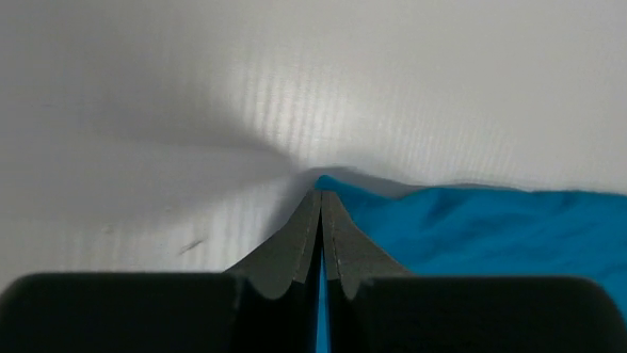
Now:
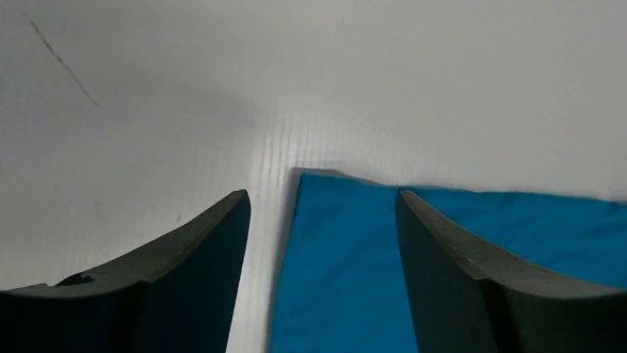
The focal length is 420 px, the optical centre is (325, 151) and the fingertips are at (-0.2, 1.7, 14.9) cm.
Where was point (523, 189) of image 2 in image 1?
[583, 187]
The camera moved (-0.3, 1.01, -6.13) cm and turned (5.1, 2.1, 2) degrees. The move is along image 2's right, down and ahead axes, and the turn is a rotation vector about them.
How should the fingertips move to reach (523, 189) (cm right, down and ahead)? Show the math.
Match in image 1: (583, 187)
Lens distortion: small
Corrected for the turn = (583, 187) rotated by (-5.1, -2.1, -2) degrees = (567, 215)
Shift in x = 567 - 523 = 44 px
Pixels from centre = 567 - 325 = 242 px
Depth = (focal length × move right - pixels from centre × move ahead) / shift = (420 × (-0.3) - 242 × (-6.13)) / 44 = (-126 - (-1483.46)) / 44 = 1357.46 / 44 = 30.9 cm
Right of the camera = (x - centre x) × depth / focal length = (523 - 325) × 30.9 / 420 = 14.6 cm
Down from the camera = (y - centre y) × depth / focal length = (189 - 151) × 30.9 / 420 = 2.8 cm
From the fingertips = (right, down, depth) - fingertips = (14.6, 2.8, 30.9) - (-0.2, 1.7, 14.9) = (14.8, 1.1, 16.0) cm
Between the fingers? no
